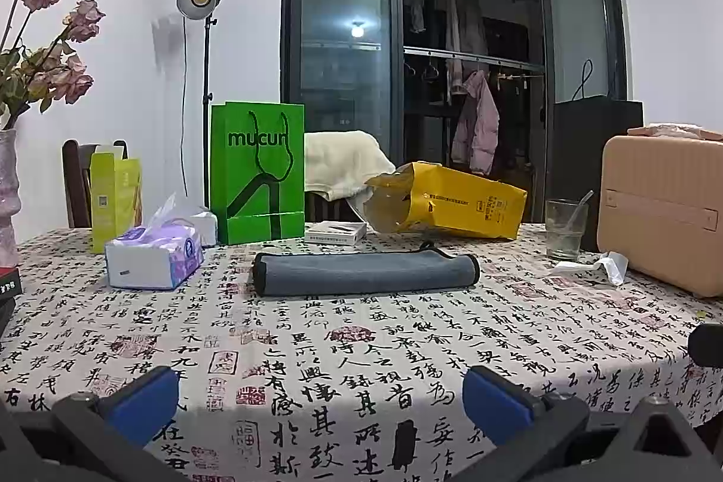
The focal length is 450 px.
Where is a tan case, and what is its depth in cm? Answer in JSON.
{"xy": [680, 205], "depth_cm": 51.2}
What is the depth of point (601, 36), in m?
2.381
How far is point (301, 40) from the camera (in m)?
2.308
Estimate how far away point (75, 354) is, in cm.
36.3
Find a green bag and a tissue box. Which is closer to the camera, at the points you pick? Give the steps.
Green bag: at (256, 140), depth ~ 82.7 cm
Tissue box: at (146, 259), depth ~ 54.5 cm
Compare the depths: 54.5 < 82.7
Closer: tissue box
